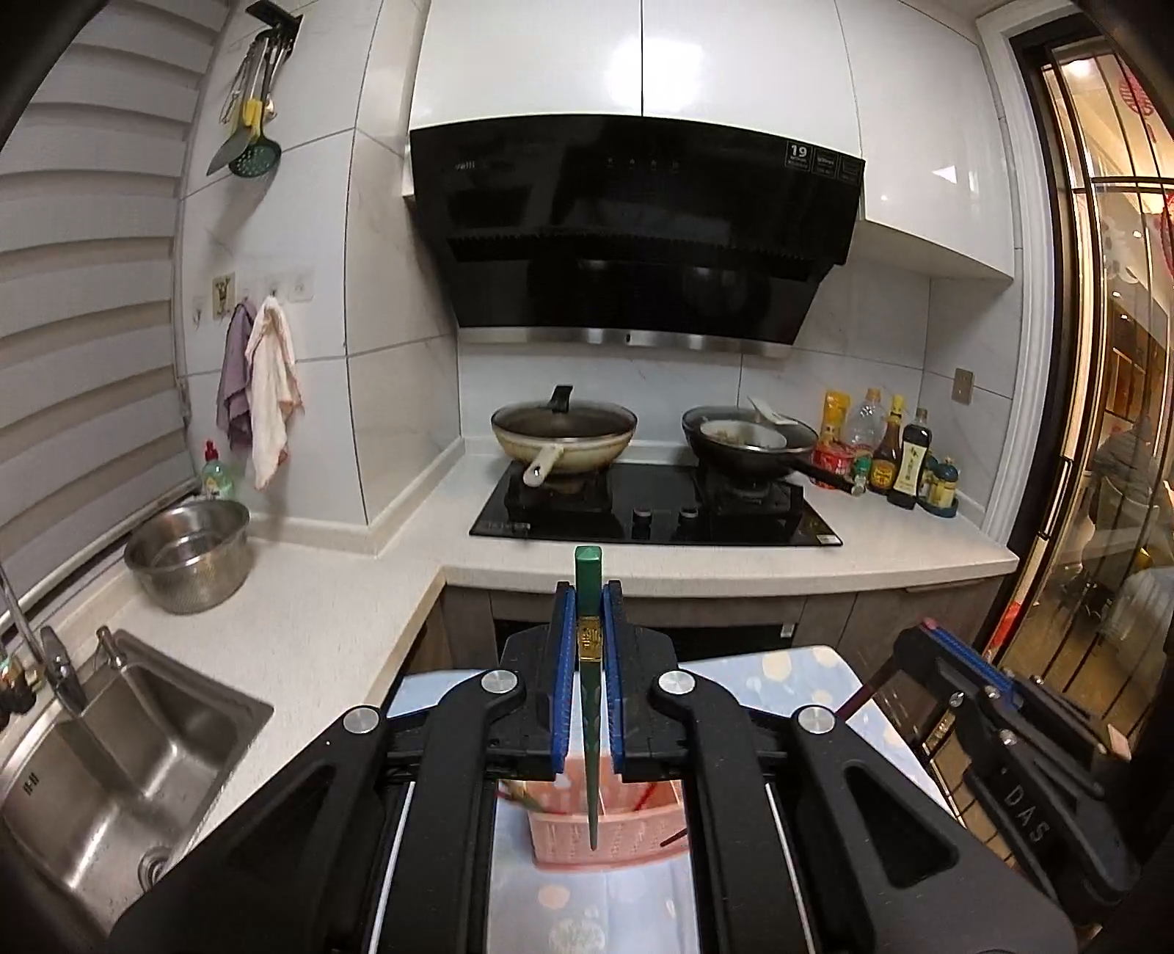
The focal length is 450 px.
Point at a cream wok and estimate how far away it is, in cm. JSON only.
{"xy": [563, 441], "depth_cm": 87.2}
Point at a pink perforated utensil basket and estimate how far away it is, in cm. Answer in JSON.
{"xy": [610, 834], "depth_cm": 28.7}
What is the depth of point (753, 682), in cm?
57.5
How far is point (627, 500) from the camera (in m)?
1.018
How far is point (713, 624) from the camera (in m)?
0.789
